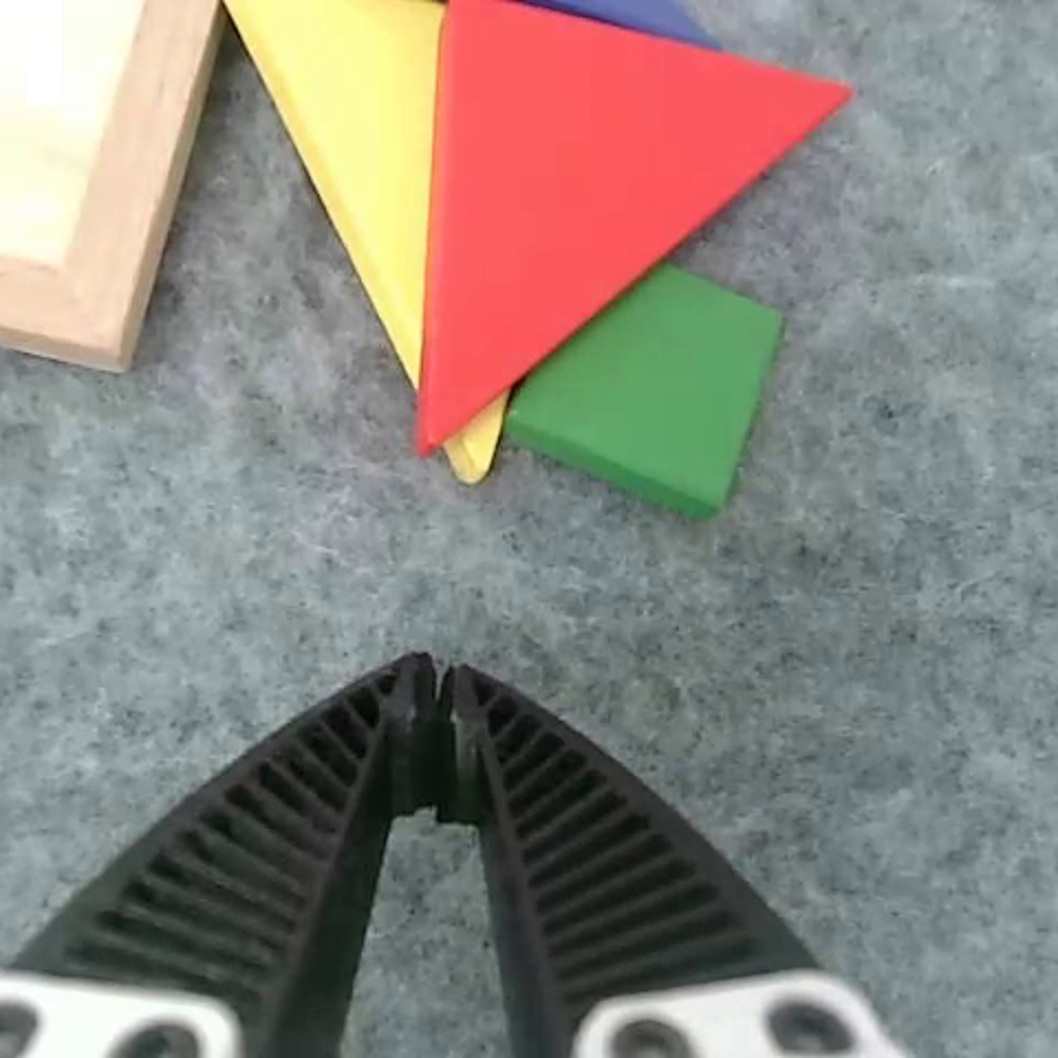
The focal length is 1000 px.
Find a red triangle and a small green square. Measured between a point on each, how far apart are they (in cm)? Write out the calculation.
Red triangle: at (596, 142), depth: about 15.0 cm
Small green square: at (644, 402), depth: about 15.4 cm
Difference in the image plane: about 3.9 cm
Depth difference = 15.4 - 15.0 = 0.4 cm
Total distance = sqrt(difference in the image plane^2 + depth difference^2) = sqrt(3.9^2 + 0.4^2) = 3.9 cm
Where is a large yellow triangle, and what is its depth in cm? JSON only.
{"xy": [344, 65], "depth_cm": 14.9}
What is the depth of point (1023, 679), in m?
0.17
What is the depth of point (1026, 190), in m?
0.18
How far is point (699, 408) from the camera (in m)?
0.16
